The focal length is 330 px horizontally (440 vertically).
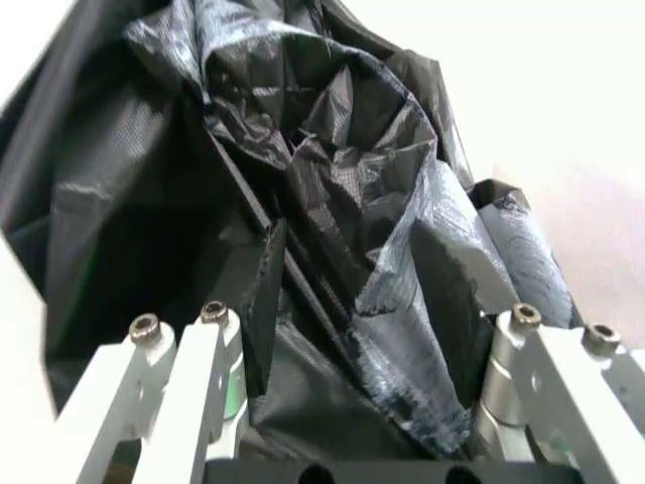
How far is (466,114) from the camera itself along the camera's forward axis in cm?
50.8

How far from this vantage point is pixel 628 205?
46.7cm

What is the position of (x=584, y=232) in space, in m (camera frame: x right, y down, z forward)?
(0.415, -0.015, 0.519)

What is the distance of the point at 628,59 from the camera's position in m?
0.42

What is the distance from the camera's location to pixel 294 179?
12.8cm

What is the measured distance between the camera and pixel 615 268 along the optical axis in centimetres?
50.4

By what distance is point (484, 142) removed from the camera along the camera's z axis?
55.8 cm

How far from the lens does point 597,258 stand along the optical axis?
518 mm

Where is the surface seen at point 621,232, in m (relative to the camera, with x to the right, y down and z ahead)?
(0.441, -0.014, 0.484)

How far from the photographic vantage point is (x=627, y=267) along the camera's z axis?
0.49 m

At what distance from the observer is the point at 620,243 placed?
488mm
